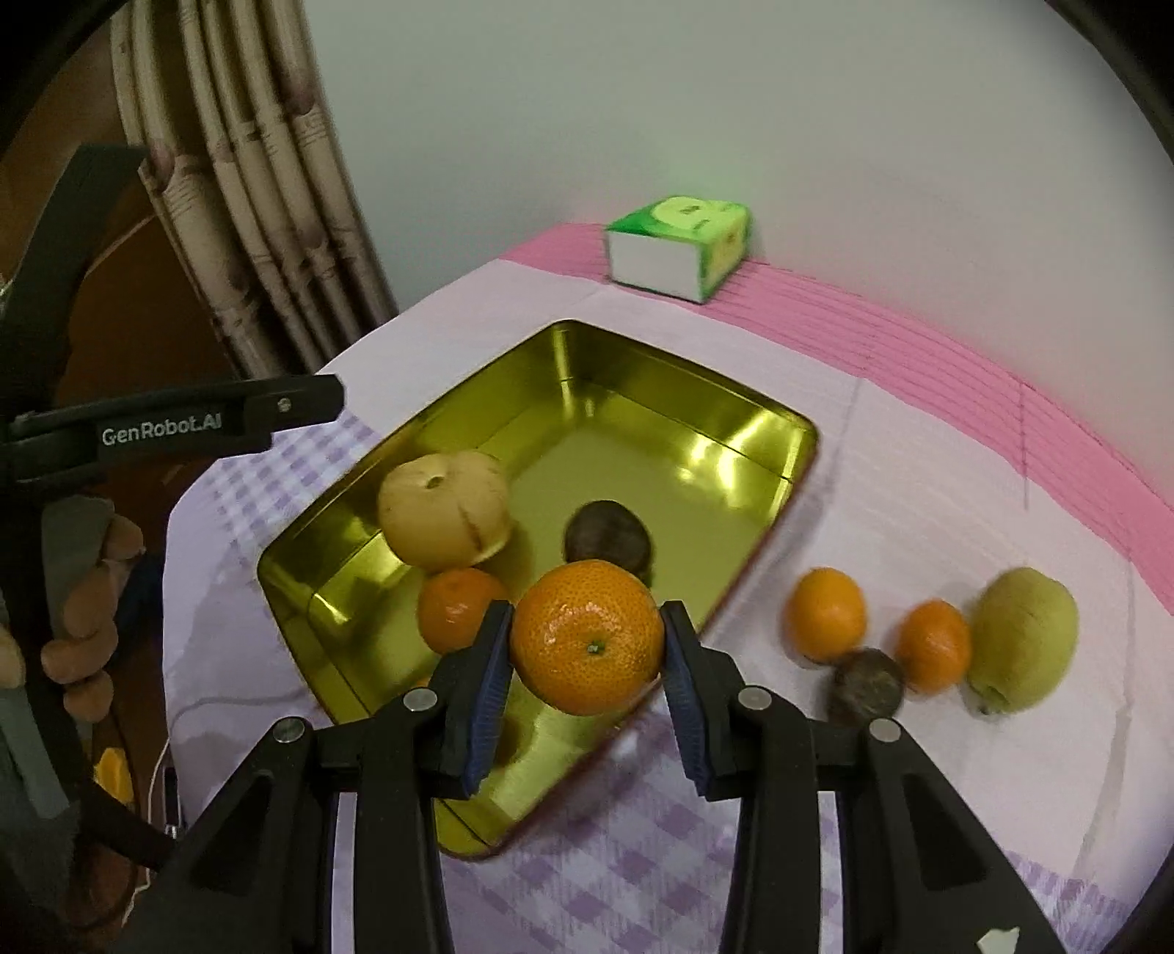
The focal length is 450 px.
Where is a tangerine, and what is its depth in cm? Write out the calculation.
Pixel: (587, 636)
Opposite edges: (539, 698), (637, 578)
Span in the image = √((637 - 539)² + (698 - 578)²) = 155 px
Physical span ≈ 3.6 cm
Depth = focal length × physical span / span in the image = 450 × 3.6 / 155 = 10.5 cm
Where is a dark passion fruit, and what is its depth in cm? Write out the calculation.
Pixel: (607, 539)
Opposite edges: (566, 524), (653, 550)
Span in the image = √((653 - 566)² + (550 - 524)²) = 91 px
Physical span ≈ 4.0 cm
Depth = focal length × physical span / span in the image = 450 × 4.0 / 91 = 19.8 cm
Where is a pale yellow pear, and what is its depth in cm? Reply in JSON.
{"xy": [445, 515], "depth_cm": 18.7}
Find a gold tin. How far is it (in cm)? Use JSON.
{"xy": [660, 411], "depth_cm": 27.1}
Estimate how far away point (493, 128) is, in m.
0.461
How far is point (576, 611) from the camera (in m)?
0.098
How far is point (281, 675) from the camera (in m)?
0.192
